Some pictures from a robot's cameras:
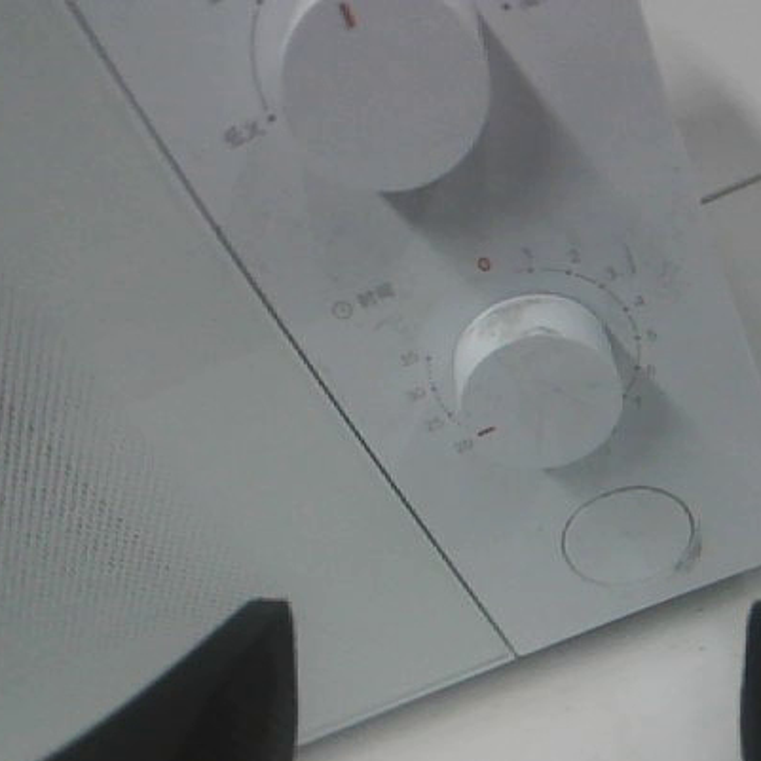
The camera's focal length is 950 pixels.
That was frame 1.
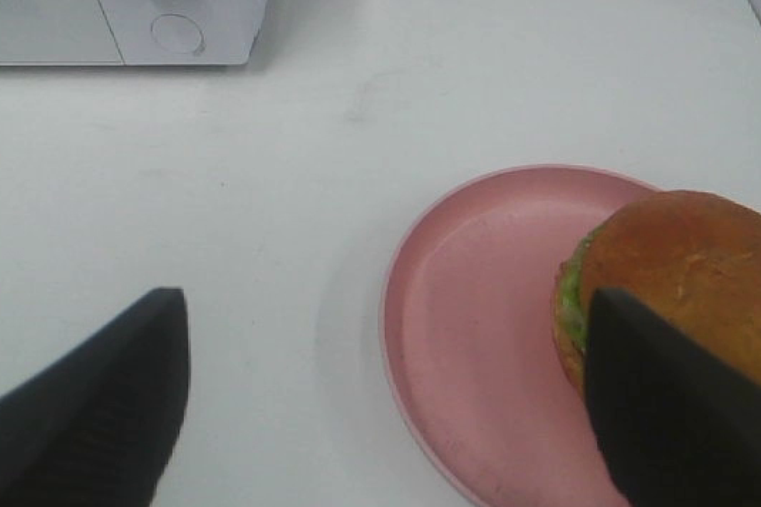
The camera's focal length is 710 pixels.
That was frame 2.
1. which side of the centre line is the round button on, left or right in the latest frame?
left
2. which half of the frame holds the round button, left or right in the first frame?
right
